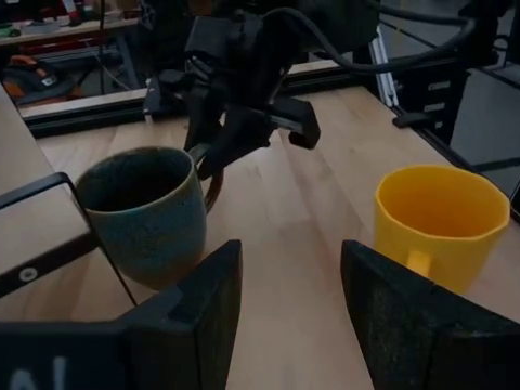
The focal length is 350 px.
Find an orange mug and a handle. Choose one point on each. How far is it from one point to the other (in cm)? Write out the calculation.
Orange mug: pixel (442, 207), depth: about 29.2 cm
Handle: pixel (199, 150), depth: about 33.9 cm
Offset in the image plane: about 21.8 cm
Depth offset = 33.9 - 29.2 = 4.7 cm
Total distance = sqrt(offset in the image plane^2 + depth offset^2) = sqrt(21.8^2 + 4.7^2) = 22.3 cm
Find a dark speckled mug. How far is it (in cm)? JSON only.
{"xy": [131, 220], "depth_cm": 25.3}
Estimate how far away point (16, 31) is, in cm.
252.4
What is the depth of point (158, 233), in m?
0.27
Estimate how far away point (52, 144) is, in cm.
60.6
